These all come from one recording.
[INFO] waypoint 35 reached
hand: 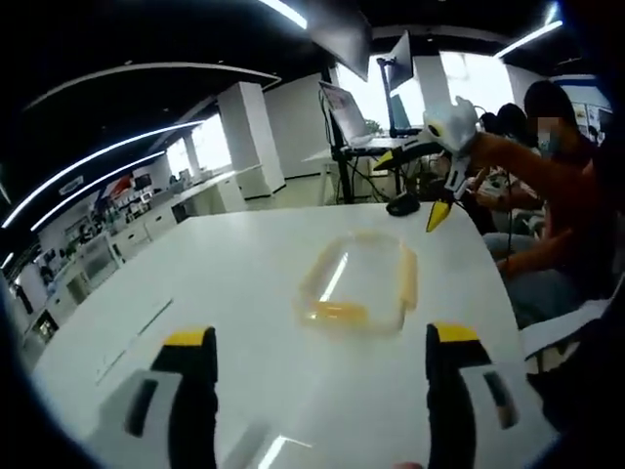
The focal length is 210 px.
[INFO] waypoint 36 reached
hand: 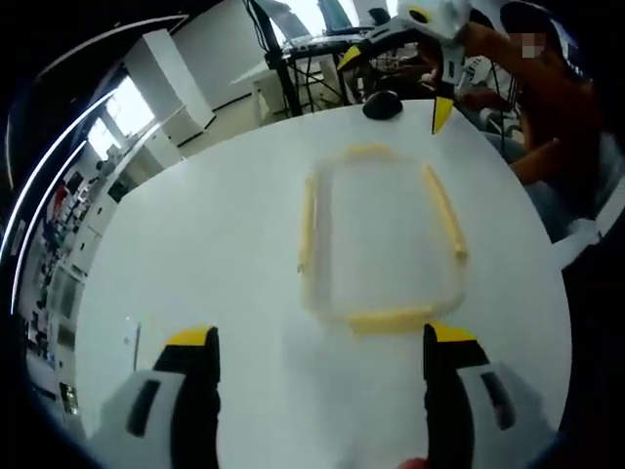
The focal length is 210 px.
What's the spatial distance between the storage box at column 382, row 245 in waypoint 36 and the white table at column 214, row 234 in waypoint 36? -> 21.7 cm
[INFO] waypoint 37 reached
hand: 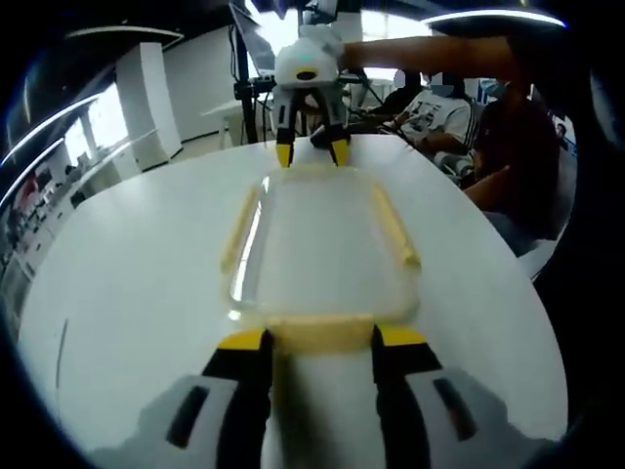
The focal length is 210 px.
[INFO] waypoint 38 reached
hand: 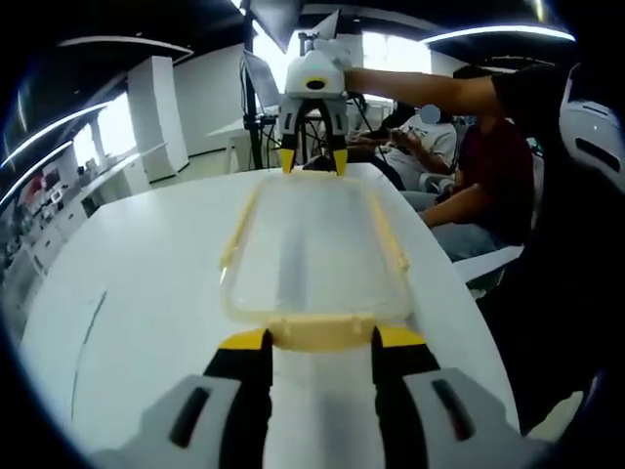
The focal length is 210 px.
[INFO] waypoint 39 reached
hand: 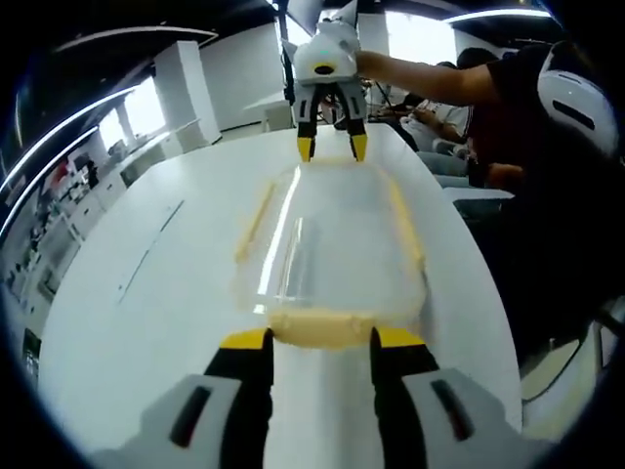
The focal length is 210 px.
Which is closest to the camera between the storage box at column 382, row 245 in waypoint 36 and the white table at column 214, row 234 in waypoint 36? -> the storage box
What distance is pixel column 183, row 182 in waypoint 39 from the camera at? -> 51.6 cm
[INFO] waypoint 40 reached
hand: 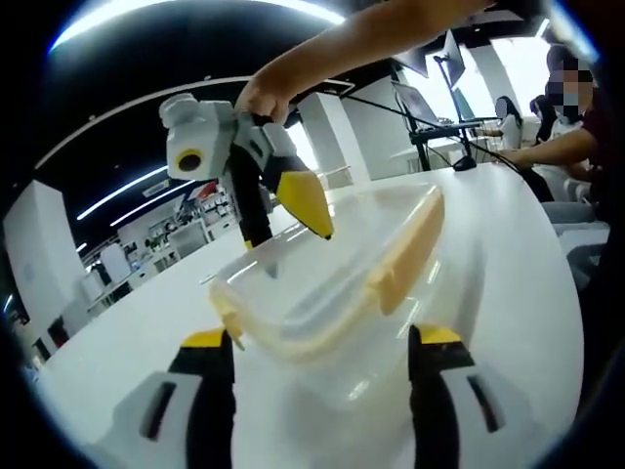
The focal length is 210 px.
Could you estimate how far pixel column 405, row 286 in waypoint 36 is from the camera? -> 16.3 cm
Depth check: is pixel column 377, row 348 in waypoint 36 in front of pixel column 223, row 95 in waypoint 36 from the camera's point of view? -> yep
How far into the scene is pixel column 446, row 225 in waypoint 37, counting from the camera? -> 19.1 cm
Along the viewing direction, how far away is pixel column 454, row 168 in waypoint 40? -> 50.9 cm
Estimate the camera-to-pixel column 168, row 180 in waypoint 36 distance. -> 44.8 cm
